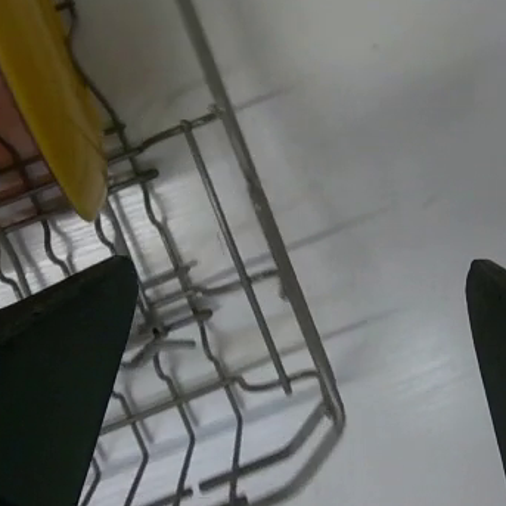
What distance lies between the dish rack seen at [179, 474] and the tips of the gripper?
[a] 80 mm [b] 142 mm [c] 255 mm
c
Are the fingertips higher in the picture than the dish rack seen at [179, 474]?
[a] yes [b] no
a
